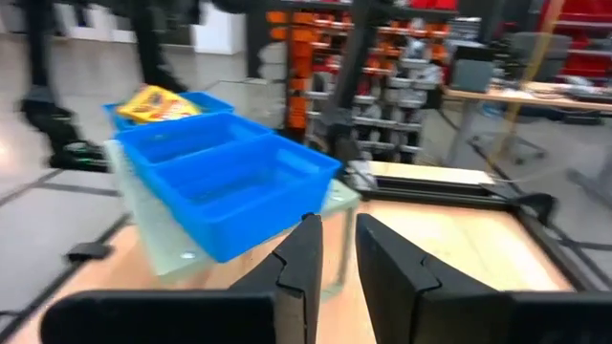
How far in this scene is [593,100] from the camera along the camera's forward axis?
191.3 centimetres

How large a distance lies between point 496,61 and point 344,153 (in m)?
1.743

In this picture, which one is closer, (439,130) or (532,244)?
(532,244)

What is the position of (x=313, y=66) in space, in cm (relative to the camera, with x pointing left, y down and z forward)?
(-4.1, -79.9, 228.9)

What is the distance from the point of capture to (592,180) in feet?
8.327

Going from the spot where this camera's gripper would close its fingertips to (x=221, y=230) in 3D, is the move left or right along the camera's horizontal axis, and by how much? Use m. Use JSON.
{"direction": "left", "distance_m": 0.076}

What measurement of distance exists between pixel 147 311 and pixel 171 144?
392 millimetres

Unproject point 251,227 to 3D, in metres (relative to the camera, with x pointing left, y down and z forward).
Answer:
(0.047, 0.045, 0.257)

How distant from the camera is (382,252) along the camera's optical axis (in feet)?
0.251

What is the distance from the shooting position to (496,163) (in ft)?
9.141

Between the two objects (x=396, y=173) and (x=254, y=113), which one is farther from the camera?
(x=254, y=113)

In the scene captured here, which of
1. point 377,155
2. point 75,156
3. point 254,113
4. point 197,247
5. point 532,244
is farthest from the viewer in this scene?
point 254,113

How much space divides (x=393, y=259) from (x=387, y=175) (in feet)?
2.151

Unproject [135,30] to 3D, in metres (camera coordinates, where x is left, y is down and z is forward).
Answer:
(0.295, -0.247, 0.523)

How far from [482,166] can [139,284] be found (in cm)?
285.5

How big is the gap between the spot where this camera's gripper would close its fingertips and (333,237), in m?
0.432

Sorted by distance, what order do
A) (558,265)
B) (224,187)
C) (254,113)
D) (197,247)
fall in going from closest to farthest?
(197,247)
(224,187)
(558,265)
(254,113)

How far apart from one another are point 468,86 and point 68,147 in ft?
6.706

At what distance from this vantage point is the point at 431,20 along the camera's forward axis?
1.861 metres

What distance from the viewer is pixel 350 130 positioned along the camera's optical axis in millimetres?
609

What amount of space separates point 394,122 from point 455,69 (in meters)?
0.494

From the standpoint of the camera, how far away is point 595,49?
3.365 metres

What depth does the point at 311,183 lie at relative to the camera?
279 millimetres

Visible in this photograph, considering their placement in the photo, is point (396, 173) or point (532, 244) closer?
point (532, 244)

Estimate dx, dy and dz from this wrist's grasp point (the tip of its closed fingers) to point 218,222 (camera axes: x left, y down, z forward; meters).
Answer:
(0.075, 0.017, 0.115)

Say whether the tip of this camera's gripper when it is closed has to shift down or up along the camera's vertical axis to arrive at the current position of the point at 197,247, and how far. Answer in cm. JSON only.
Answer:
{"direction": "down", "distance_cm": 4.8}

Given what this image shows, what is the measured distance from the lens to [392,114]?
7.101 ft
